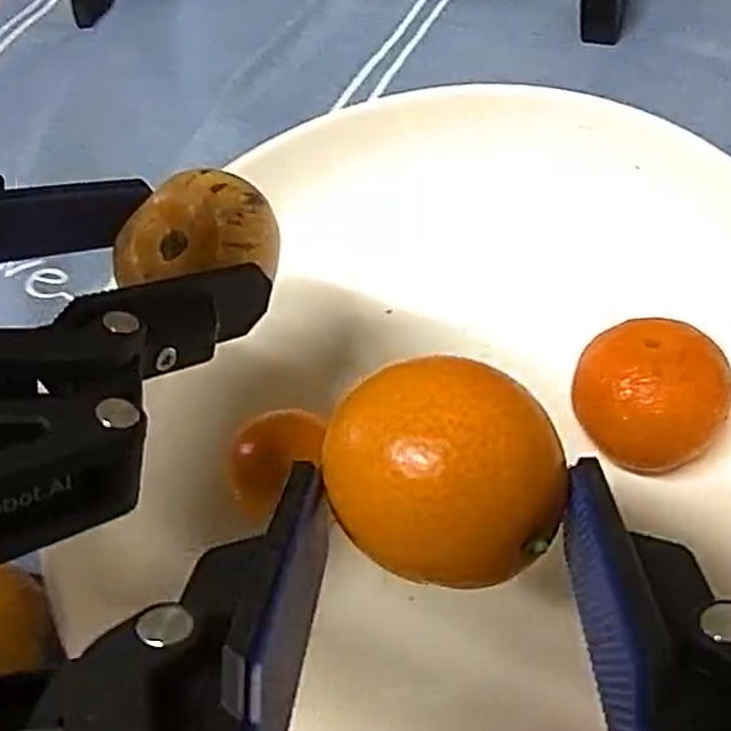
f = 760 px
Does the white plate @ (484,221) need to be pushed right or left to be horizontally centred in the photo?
Left.
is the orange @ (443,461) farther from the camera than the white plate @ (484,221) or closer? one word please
Closer.
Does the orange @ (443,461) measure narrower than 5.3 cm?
Yep.
